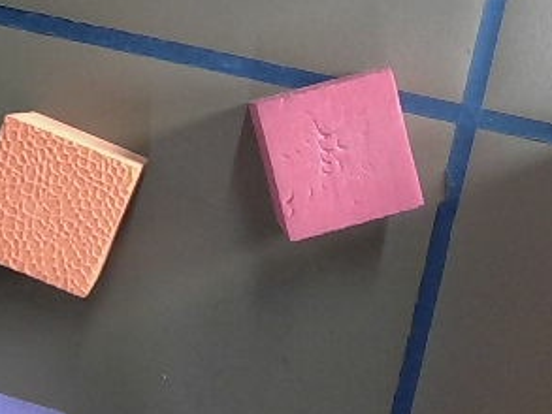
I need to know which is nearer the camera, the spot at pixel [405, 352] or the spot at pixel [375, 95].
The spot at pixel [375, 95].
